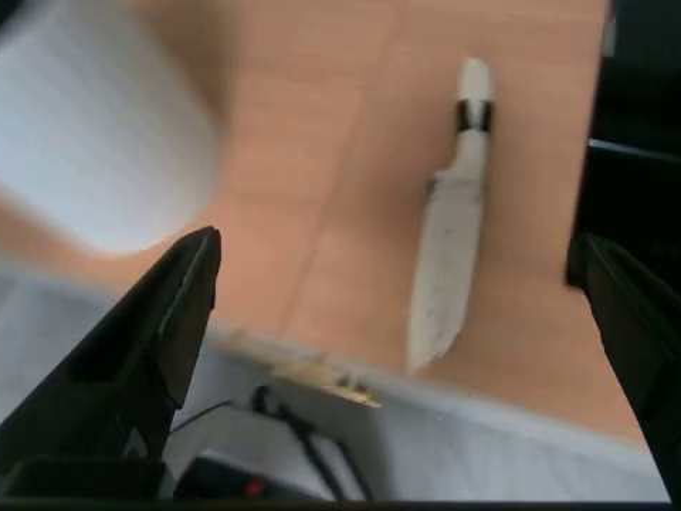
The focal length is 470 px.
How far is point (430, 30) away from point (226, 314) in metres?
0.322

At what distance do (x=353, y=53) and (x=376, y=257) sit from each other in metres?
0.212

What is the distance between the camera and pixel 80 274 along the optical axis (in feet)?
1.310

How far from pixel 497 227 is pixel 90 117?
0.941 feet

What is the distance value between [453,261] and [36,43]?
0.281m

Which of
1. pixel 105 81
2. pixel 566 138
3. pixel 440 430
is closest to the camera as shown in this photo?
pixel 105 81

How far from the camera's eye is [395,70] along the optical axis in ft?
1.393

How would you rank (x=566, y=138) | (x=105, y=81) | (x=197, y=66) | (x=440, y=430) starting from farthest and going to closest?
(x=440, y=430) → (x=197, y=66) → (x=566, y=138) → (x=105, y=81)

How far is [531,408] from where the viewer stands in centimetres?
30.5

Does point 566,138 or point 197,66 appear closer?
point 566,138

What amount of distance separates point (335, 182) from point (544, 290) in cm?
18.6

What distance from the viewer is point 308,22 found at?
0.465 m

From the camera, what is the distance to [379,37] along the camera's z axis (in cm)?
44.3

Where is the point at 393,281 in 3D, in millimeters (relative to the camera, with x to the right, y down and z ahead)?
(41, 20, 351)

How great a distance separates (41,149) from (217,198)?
0.148 metres

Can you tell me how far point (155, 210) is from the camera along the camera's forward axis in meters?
0.364

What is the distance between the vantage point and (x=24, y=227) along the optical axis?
1.400ft

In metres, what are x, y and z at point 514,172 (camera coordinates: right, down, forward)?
(0.141, -0.067, 0.367)

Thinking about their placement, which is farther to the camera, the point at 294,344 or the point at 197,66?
the point at 197,66

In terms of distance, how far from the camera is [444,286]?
0.331 m

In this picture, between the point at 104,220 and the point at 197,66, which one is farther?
the point at 197,66

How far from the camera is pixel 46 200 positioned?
30.7cm

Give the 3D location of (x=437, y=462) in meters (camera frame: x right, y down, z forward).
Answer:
(0.214, 0.455, 1.004)
